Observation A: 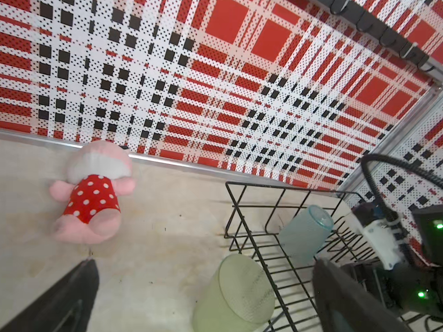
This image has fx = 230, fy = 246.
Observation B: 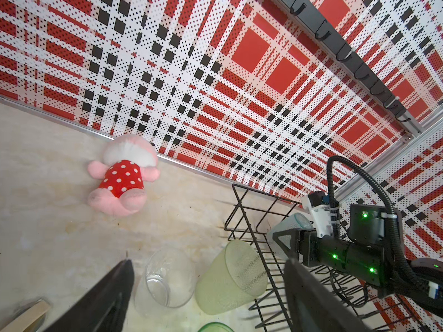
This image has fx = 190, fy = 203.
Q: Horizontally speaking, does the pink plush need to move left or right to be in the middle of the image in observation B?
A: right
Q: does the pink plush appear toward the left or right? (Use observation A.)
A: left
